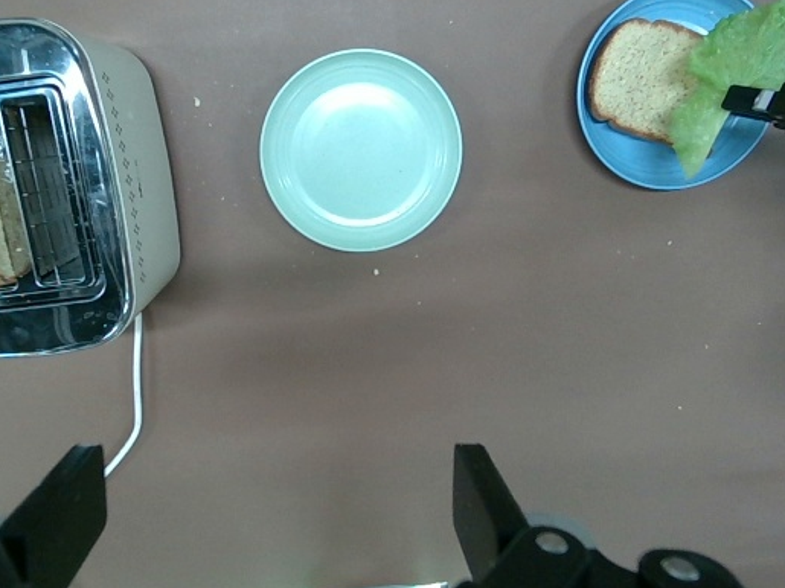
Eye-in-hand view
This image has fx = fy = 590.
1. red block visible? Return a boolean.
false
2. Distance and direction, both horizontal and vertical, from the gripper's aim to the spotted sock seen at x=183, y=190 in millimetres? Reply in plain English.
I can't spot any spotted sock.
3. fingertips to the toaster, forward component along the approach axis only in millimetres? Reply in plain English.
The axial distance from the jaws to the toaster is 302 mm.
